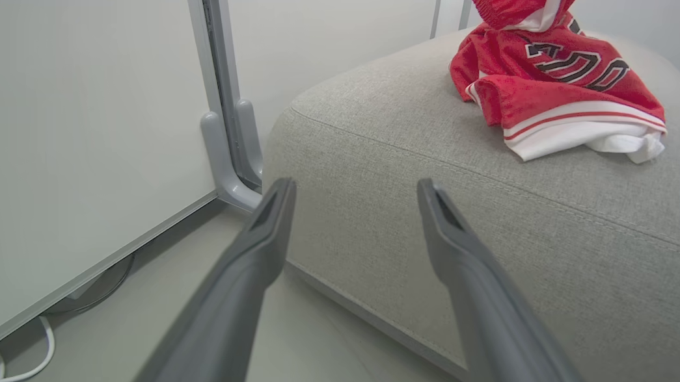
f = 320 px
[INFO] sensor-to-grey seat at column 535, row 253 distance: 24.6cm
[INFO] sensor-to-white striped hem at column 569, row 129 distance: 25.0cm
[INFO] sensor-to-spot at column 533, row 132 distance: 25.8cm
